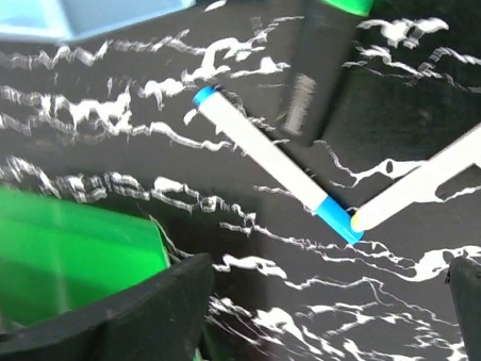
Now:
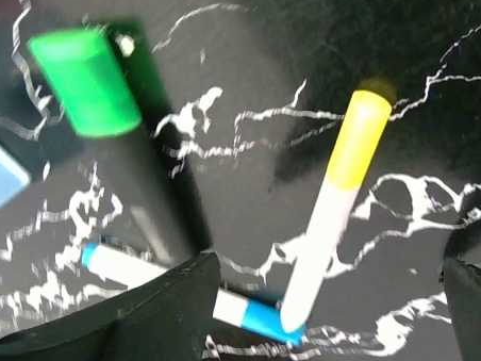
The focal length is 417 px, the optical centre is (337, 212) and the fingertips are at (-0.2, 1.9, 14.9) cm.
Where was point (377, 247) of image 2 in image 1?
[473, 194]
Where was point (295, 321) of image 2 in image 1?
[364, 226]
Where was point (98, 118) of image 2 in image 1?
out of view
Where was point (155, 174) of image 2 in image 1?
[340, 58]
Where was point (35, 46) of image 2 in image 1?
out of view
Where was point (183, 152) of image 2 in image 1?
[371, 53]
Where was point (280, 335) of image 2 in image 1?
[347, 231]
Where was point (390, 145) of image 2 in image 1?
out of view
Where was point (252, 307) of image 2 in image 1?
[328, 202]
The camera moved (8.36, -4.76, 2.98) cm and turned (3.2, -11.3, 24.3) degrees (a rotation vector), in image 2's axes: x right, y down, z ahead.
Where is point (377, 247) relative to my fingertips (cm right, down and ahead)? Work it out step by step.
In image 1: (473, 194)
Lens distortion: small
With the camera's turn undone = (473, 194) rotated by (-3.2, 11.3, -24.3) degrees = (551, 139)
Parallax in x = 551 - 377 = 174 px
Pixels from centre = 551 - 337 = 214 px
Depth = (focal length * move right - pixels from centre * move ahead) / parallax = (417 * 8.36 - 214 * 2.98) / 174 = (3486.12 - 637.72) / 174 = 2848.4 / 174 = 16.4 cm
Right of the camera = (x - centre x) * depth / focal length = (377 - 337) * 16.4 / 417 = 1.6 cm
Down from the camera = (y - centre y) * depth / focal length = (247 - 212) * 16.4 / 417 = 1.4 cm
Offset = (right, down, depth) - fingertips = (1.6, 1.4, 16.4) - (-0.2, 1.9, 14.9) = (1.8, -0.5, 1.5) cm
Between the fingers? maybe
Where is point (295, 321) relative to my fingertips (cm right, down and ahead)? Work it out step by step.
In image 1: (364, 226)
Lens distortion: small
With the camera's turn undone = (364, 226) rotated by (-3.2, 11.3, -24.3) degrees = (455, 219)
Parallax in x = 455 - 295 = 160 px
Pixels from centre = 455 - 337 = 118 px
Depth = (focal length * move right - pixels from centre * move ahead) / parallax = (417 * 8.36 - 118 * 2.98) / 160 = (3486.12 - 351.64) / 160 = 3134.48 / 160 = 19.6 cm
Right of the camera = (x - centre x) * depth / focal length = (295 - 337) * 19.6 / 417 = -2.0 cm
Down from the camera = (y - centre y) * depth / focal length = (321 - 212) * 19.6 / 417 = 5.1 cm
Offset = (right, down, depth) - fingertips = (-2.0, 5.1, 19.6) - (-0.2, 1.9, 14.9) = (-1.8, 3.2, 4.7) cm
Between the fingers? no
